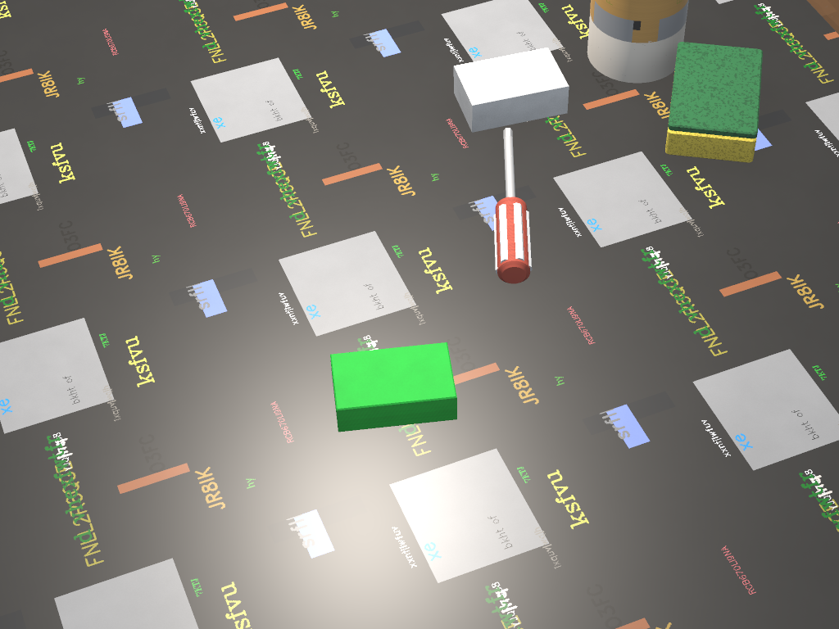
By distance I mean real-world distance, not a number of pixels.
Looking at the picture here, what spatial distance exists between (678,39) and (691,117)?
0.09 metres

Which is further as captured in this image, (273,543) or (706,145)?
(706,145)

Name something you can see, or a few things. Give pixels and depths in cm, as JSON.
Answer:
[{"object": "screwdriver", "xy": [511, 226], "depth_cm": 117.5}, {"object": "sponge", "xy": [714, 102], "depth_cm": 125.0}]

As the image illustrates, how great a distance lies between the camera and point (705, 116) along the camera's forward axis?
124.0 cm

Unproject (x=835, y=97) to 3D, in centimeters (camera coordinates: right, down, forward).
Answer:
(32.5, -17.0, 129.8)

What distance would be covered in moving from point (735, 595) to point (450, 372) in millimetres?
232

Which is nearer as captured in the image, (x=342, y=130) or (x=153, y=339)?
(x=153, y=339)

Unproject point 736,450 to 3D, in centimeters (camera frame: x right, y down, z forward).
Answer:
(20.4, 8.7, 106.7)

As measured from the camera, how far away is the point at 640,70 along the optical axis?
130.5cm

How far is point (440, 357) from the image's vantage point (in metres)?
1.09

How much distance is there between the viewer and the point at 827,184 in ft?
4.04

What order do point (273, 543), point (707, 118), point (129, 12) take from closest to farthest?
point (273, 543) → point (707, 118) → point (129, 12)

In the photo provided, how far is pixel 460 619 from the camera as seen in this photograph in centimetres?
98.5

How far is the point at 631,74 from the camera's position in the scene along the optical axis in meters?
1.31

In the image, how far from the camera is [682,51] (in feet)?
4.24

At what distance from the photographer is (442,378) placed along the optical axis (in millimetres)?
1081

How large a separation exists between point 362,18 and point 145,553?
1.786ft

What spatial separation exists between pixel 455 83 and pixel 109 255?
304 millimetres
